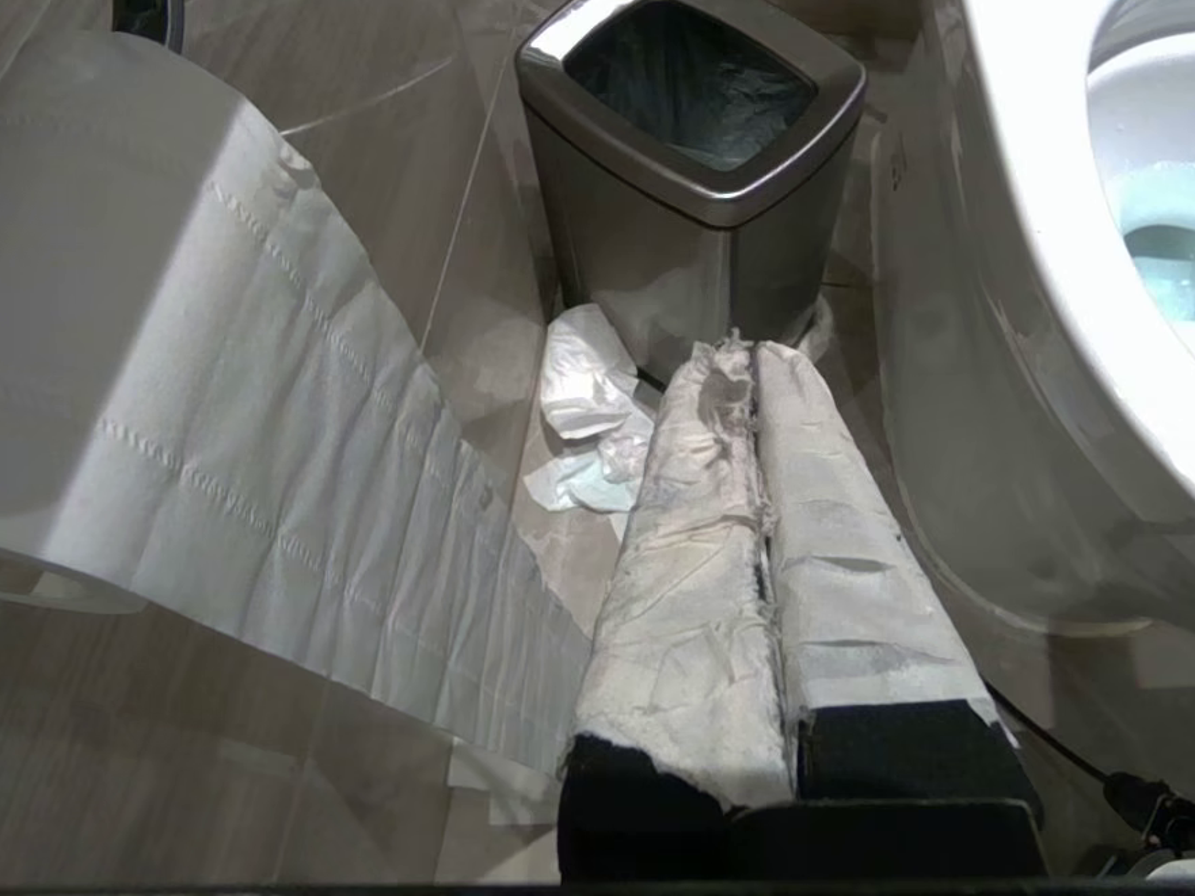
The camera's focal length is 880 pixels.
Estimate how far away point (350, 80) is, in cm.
42.3
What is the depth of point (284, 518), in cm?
20.7
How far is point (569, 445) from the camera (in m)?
0.82
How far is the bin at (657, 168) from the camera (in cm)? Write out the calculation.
True span ≈ 25.0 cm
Edges: (542, 193), (857, 125)
Span in the image = √((857 - 542)² + (193 - 125)²) = 322 px
Depth = focal length · true span / span in the image = 880 · 25.0 / 322 = 68.3 cm
